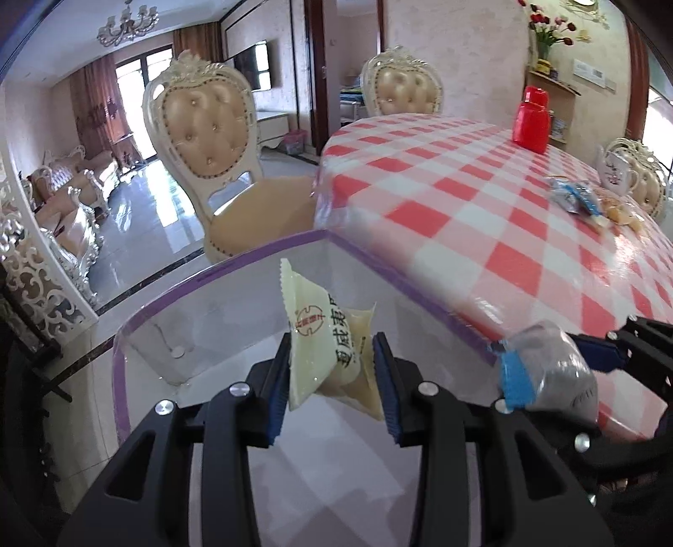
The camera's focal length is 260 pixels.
Could you estimate how far the table seen at (484, 202) is from the camera in cm? Reply in plain English.
The depth of the table seen at (484, 202) is 28.9 cm.
Tell me the distance between the cream snack packet seen at (313, 337) and the spot at (255, 426). In cm, please. Reply in plain English.
The 3D distance between the cream snack packet seen at (313, 337) and the spot at (255, 426) comes to 3.9 cm.
Measure the straight-line distance from the red plastic jar seen at (531, 122) to the spot at (346, 139). In cm, please. Reply in plain English.
From the red plastic jar seen at (531, 122) to the spot at (346, 139) it is 64.6 cm.
